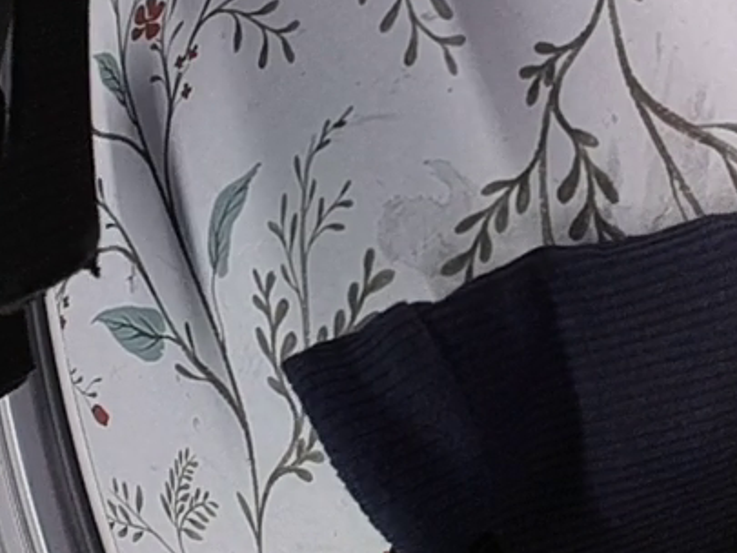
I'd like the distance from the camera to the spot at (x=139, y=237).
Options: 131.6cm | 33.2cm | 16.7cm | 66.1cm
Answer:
16.7cm
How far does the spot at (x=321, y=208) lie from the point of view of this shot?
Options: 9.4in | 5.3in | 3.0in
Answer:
5.3in
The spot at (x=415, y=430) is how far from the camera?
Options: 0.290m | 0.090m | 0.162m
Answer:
0.090m
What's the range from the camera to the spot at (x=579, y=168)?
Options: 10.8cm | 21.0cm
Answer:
10.8cm
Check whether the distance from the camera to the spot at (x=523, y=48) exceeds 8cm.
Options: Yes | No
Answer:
Yes
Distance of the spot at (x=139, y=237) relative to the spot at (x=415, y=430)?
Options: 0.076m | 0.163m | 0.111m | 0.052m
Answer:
0.111m
